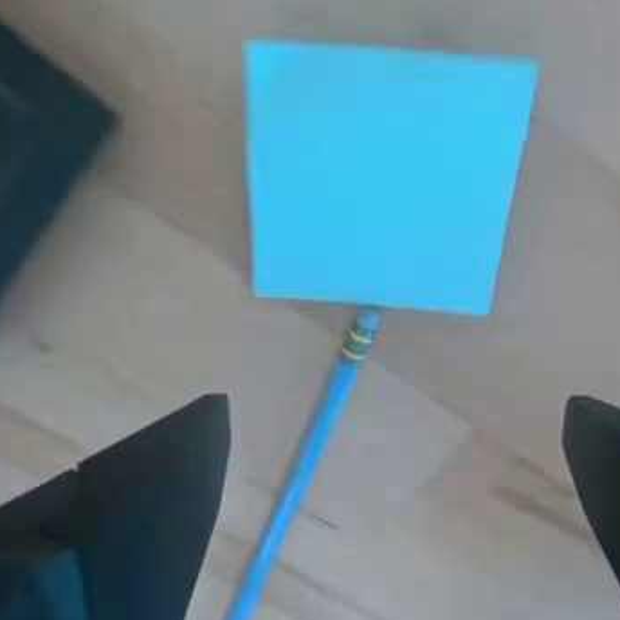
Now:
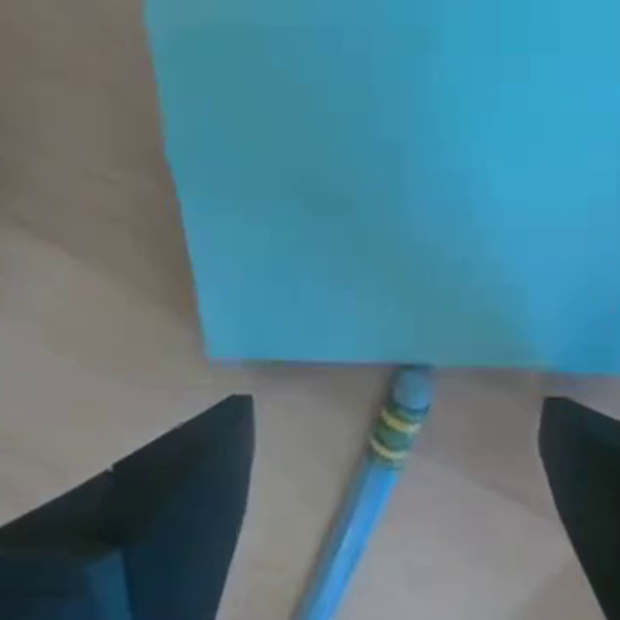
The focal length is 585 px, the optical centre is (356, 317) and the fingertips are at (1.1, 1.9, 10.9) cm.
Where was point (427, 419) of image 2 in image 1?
[376, 336]
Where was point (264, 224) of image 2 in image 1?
[296, 214]
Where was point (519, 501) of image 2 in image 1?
[428, 395]
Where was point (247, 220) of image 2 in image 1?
[288, 212]
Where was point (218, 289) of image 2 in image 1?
[269, 250]
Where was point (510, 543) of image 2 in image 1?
[424, 424]
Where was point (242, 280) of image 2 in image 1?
[282, 244]
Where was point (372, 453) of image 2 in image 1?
[343, 356]
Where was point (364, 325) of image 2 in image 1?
[343, 272]
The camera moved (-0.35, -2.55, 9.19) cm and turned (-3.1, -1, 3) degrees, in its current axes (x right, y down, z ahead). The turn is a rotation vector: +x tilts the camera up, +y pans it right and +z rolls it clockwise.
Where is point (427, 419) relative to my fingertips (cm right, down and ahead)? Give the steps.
Same point in image 1: (376, 336)
Lens distortion: small
Without the rotation = (376, 336) rotated by (3.1, 1, -3) degrees = (386, 303)
Parallax in y = 303 − 419 = -116 px
Pixels from centre = 303 − 317 = -14 px
Depth = (focal length × move down − pixels from centre × move ahead) ÷ parallax = (585 × (-2.55) − (-14) × 9.19) ÷ (-116) = (-1491.75 − (-128.66)) ÷ (-116) = -1363.09 ÷ (-116) = 11.8 cm
Right of the camera = (x − centre x) × depth ÷ focal length = (427 − 356) × 11.8 ÷ 585 = 1.4 cm
Down from the camera = (y − centre y) × depth ÷ focal length = (419 − 317) × 11.8 ÷ 585 = 2.1 cm
Offset = (right, down, depth) − fingertips = (1.4, 2.1, 11.8) − (1.1, 1.9, 10.9) = (0.3, 0.2, 0.9) cm
Between the fingers? maybe
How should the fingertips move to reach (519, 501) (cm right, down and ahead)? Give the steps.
Same point in image 1: (428, 395)
Lens distortion: small
Without the rotation = (428, 395) rotated by (3.1, 1, -3) degrees = (441, 359)
Parallax in y = 359 − 501 = -142 px
Pixels from centre = 359 − 317 = 42 px
Depth = (focal length × move down − pixels from centre × move ahead) ÷ parallax = (585 × (-2.55) − 42 × 9.19) ÷ (-142) = (-1491.75 − 385.98) ÷ (-142) = -1877.73 ÷ (-142) = 13.2 cm
Right of the camera = (x − centre x) × depth ÷ focal length = (519 − 356) × 13.2 ÷ 585 = 3.7 cm
Down from the camera = (y − centre y) × depth ÷ focal length = (501 − 317) × 13.2 ÷ 585 = 4.2 cm
Offset = (right, down, depth) − fingertips = (3.7, 4.2, 13.2) − (1.1, 1.9, 10.9) = (2.6, 2.3, 2.3) cm
Between the fingers? no
